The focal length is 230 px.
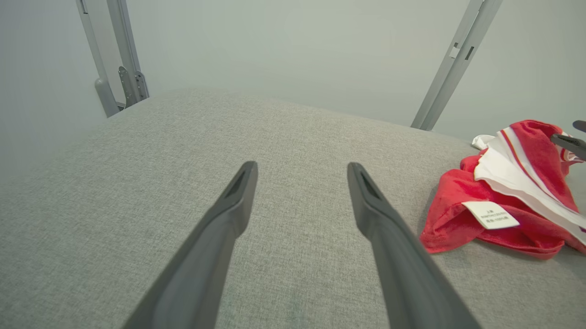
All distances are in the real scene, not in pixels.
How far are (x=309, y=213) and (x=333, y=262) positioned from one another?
5.0 cm

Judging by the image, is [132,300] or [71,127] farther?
[71,127]

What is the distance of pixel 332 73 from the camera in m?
0.674

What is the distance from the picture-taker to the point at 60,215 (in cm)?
18.9

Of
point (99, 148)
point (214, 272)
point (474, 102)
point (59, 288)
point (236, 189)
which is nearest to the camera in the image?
point (214, 272)

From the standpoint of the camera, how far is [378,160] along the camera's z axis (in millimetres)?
304

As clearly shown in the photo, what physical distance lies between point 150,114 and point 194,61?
474 mm

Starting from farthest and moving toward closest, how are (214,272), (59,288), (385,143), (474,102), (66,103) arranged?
(474,102) > (66,103) > (385,143) > (59,288) > (214,272)

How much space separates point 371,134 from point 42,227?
1.324ft

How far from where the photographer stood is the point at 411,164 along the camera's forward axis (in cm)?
30.6

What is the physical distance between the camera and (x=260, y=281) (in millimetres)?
169

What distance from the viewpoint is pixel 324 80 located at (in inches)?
27.18

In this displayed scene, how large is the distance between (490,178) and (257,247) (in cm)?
23.8

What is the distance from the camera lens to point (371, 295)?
0.554 ft

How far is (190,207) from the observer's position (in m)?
0.210

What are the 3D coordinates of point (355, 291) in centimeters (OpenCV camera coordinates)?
(4.9, 10.4, 17.0)

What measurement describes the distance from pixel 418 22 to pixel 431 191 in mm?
514

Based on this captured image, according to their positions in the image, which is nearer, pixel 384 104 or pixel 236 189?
pixel 236 189

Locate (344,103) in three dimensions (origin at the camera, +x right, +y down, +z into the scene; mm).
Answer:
(171, -174, 719)

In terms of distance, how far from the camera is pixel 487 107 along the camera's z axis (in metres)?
0.643

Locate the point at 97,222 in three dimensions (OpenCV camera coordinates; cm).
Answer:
(-16.9, 5.7, 18.9)

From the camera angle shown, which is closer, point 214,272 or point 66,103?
point 214,272

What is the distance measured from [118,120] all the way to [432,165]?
1.515 ft
